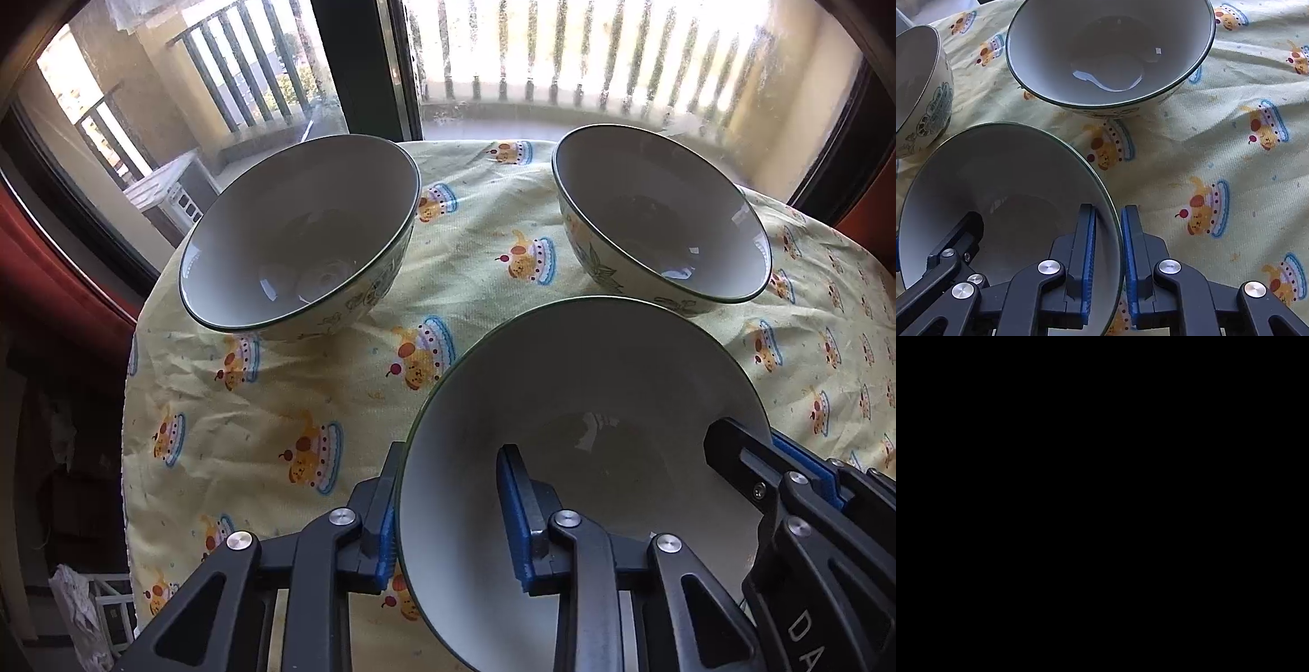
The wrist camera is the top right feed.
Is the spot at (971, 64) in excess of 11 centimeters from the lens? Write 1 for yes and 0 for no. 1
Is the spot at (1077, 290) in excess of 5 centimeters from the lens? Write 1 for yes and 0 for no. 1
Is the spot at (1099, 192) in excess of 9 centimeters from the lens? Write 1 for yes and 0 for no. 1
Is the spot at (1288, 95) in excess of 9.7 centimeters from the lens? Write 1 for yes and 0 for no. 1
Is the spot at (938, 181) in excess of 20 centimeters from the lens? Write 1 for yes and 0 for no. 0
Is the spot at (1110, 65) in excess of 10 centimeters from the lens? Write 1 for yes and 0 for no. 1
